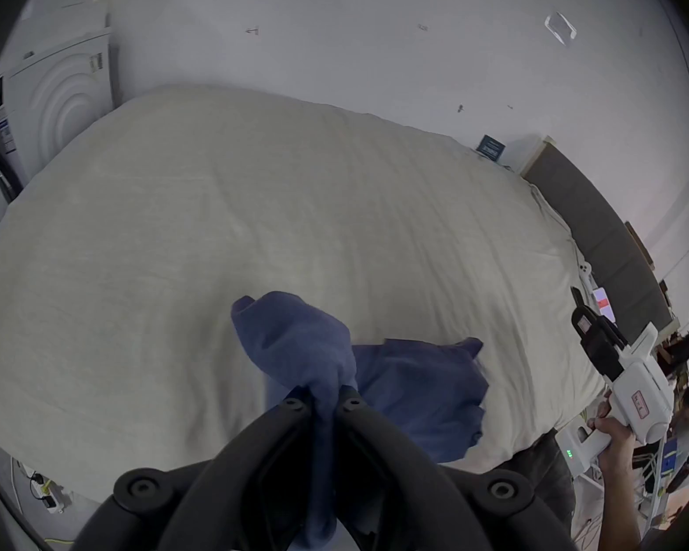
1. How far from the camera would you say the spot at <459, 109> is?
95.2 cm.
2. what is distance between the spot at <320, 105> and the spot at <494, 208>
72.9 cm.
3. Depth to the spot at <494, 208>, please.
70.0 cm.
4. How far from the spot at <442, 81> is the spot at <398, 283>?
105.6 cm.
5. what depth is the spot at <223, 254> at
31.1 cm.
